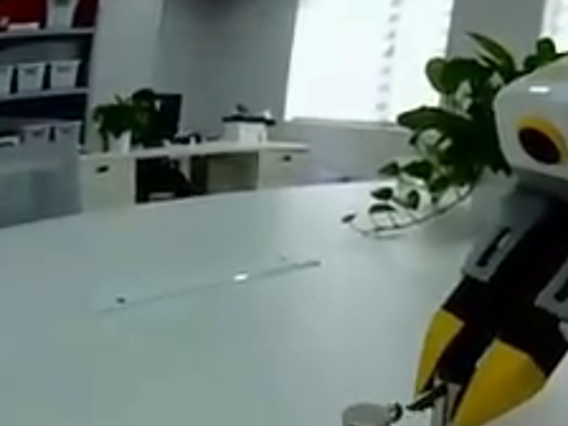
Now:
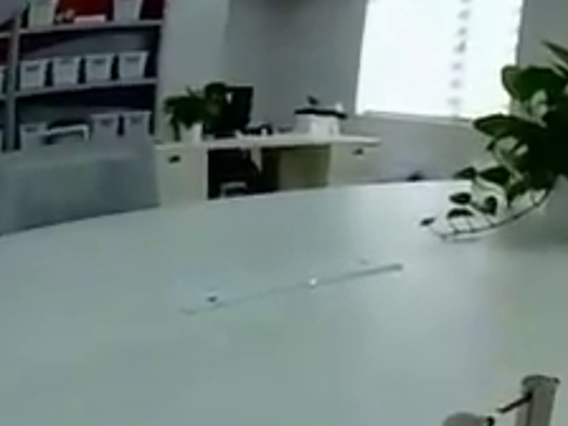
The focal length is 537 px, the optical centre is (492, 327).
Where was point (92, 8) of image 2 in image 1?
[26, 16]
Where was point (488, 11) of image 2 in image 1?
[417, 14]
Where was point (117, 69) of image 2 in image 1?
[49, 79]
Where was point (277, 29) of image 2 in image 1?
[207, 36]
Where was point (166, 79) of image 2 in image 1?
[96, 88]
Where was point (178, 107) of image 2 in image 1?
[107, 116]
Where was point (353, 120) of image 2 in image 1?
[282, 126]
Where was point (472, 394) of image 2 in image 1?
[389, 389]
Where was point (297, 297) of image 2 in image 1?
[210, 297]
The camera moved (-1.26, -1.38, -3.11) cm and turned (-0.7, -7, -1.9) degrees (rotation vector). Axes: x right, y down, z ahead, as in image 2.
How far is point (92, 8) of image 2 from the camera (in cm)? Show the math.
Match in image 1: (26, 16)
Lens distortion: too large to triangulate
Estimated depth ≈ 327.4 cm
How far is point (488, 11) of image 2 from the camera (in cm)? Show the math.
Match in image 1: (417, 14)
Lens distortion: too large to triangulate
Estimated depth ≈ 306.3 cm
